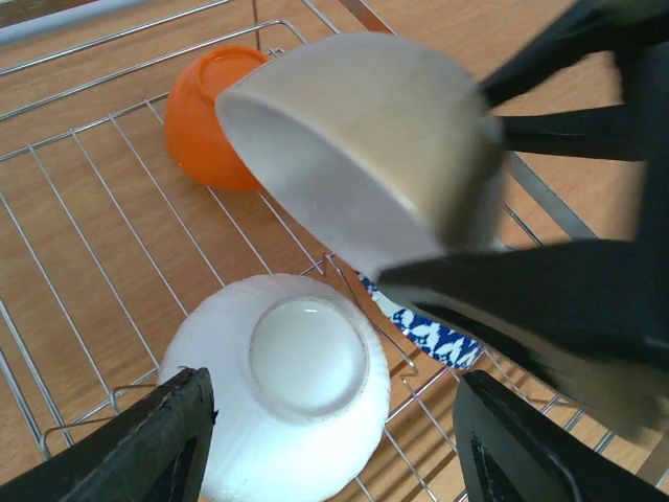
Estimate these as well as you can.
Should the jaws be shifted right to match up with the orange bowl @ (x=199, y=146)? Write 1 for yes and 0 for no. 0
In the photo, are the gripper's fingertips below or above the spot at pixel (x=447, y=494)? above
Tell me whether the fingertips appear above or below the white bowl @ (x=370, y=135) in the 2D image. below
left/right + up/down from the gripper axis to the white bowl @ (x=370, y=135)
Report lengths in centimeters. right by 0.9 centimeters; up by 5.2 centimeters
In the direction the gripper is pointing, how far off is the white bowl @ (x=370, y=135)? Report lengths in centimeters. 3.6 centimeters
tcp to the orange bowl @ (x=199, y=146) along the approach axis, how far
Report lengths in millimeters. 211 millimeters
